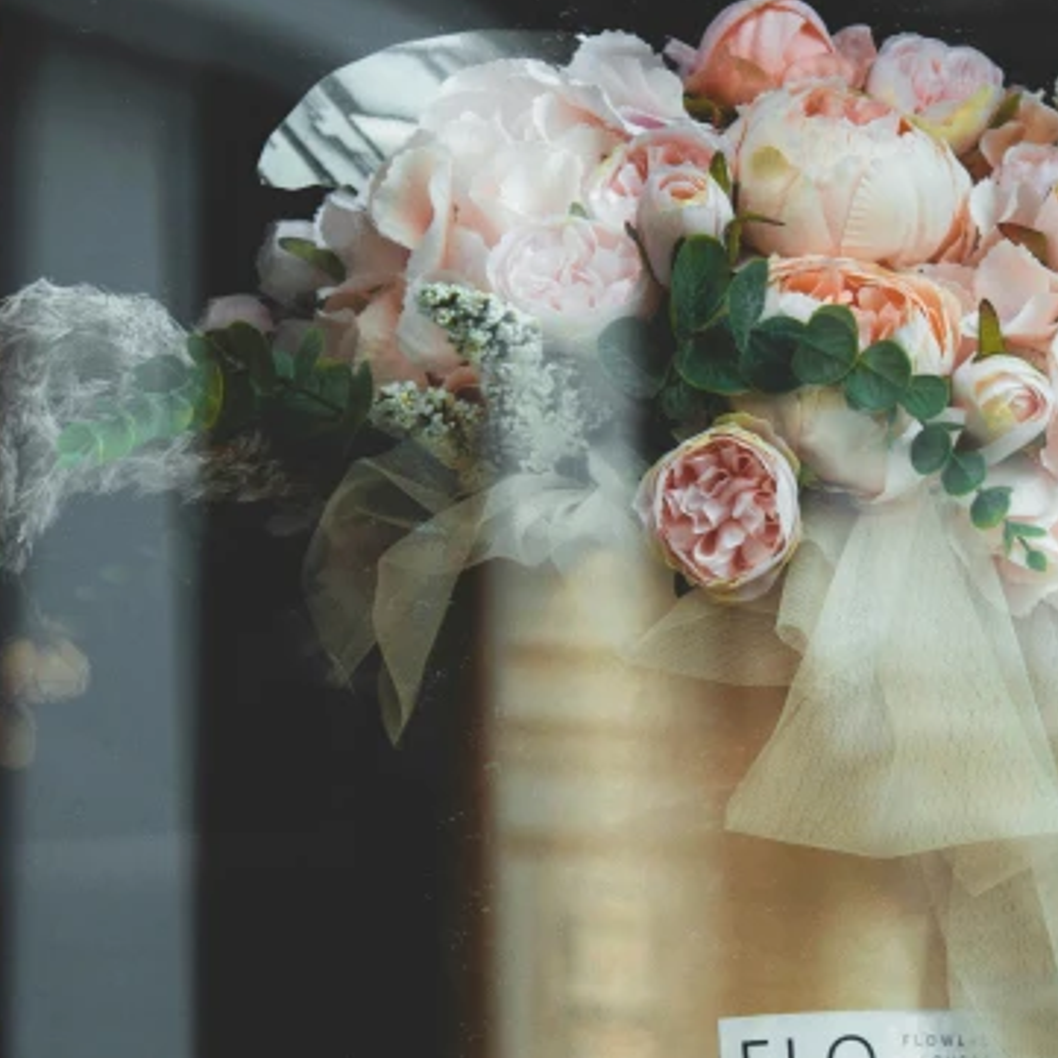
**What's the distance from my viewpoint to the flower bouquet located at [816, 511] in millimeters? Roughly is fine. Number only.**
1138

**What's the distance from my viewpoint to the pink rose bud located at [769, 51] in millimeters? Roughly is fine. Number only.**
1231

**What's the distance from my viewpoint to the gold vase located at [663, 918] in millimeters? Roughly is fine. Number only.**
1138

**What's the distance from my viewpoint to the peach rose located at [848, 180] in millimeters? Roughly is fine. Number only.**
1158

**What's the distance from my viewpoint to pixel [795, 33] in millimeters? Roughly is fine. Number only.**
1236

